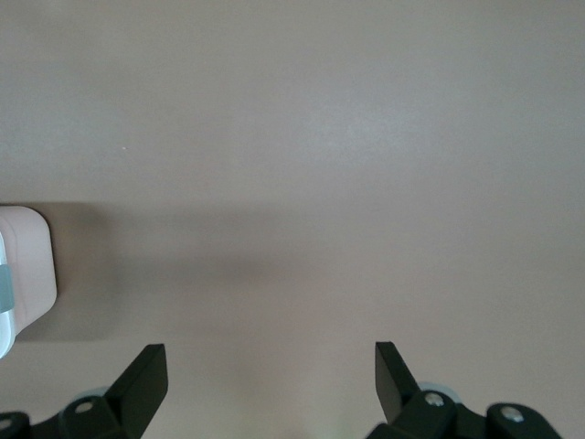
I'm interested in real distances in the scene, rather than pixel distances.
> What is the distance between the spot at pixel x=214, y=417 and the spot at pixel x=240, y=47, measured point to point? Roughly is fine.
0.67 m or so.
> Is the spot at pixel x=313, y=342 less than 1 m from the camera?
yes
> The spot at pixel x=269, y=184 is how far from the spot at pixel x=468, y=386? Roughly is fine.
Roughly 0.52 m.
> Tell me how far into the scene the spot at pixel x=194, y=155 sits, measured from the camera. Roughly is fine.
Estimated at 0.59 m.
> What's the depth to the spot at pixel x=56, y=313? Roughly is fine.
Roughly 0.64 m.
